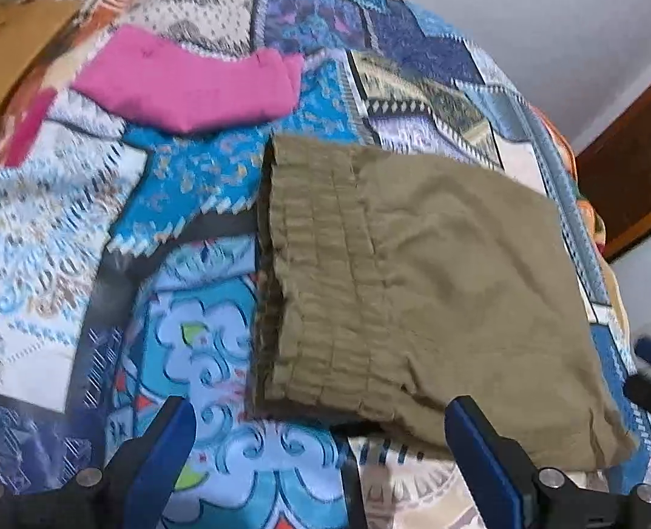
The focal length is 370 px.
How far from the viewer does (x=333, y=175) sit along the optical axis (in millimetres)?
208

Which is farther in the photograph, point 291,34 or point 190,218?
point 291,34

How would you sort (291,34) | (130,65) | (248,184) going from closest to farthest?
(248,184), (130,65), (291,34)

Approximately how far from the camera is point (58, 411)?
0.517ft

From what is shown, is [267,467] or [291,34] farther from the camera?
[291,34]

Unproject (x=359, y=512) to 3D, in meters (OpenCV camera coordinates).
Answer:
(0.014, 0.098, 0.125)

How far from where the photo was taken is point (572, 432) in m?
0.175

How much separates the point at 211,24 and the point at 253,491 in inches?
22.02

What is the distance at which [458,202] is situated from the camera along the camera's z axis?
9.57 inches

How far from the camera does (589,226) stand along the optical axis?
0.506m

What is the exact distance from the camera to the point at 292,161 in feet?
0.668

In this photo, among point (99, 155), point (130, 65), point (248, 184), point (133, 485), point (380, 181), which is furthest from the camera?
point (130, 65)

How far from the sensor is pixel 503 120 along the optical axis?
532mm

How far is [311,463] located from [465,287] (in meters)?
0.122

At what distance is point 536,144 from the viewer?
529mm

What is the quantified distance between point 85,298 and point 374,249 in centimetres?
18.3

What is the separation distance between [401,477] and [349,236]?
0.374ft

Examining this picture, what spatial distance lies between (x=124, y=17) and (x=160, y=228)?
40.0 cm

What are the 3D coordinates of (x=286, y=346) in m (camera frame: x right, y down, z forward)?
(-0.014, 0.029, 0.129)

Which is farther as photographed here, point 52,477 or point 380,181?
point 380,181

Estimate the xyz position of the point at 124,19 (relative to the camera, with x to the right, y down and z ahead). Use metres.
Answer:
(-0.281, -0.360, 0.392)

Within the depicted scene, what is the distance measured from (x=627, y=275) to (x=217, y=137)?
1.542m

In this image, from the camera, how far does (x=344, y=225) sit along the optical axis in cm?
18.6
